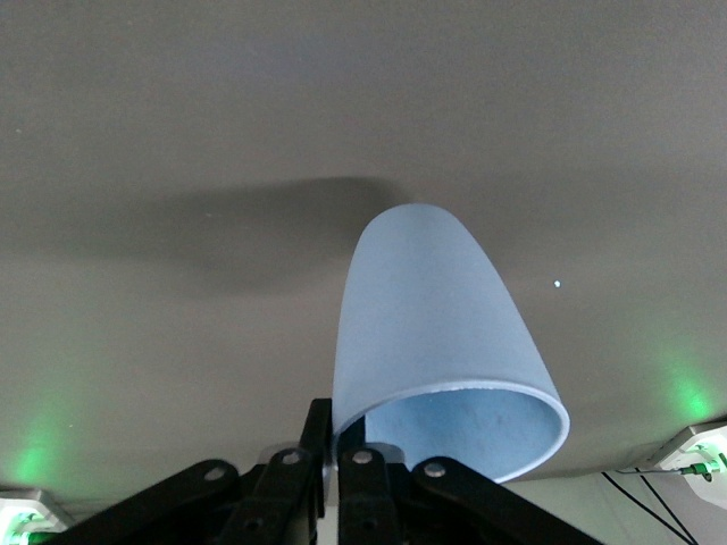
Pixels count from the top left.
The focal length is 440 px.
<question>ok so the spot at (656, 50) and the spot at (307, 277), which one is further away from the camera in this shot</question>
<answer>the spot at (307, 277)</answer>
<question>Which is closer to the camera if you compare the spot at (465, 172) and the spot at (687, 427)?</question>
<answer>the spot at (465, 172)</answer>
<question>What's the camera-distance offset of the spot at (394, 193) beyond the spot at (286, 109)?</question>
<answer>~0.041 meters</answer>
<question>Does the spot at (529, 100) lie beyond 0.1 meters of the camera? Answer yes or no.</question>
<answer>yes</answer>
<question>Between the spot at (687, 427) and the spot at (394, 193), how far is it?</question>
<answer>~0.586 meters</answer>
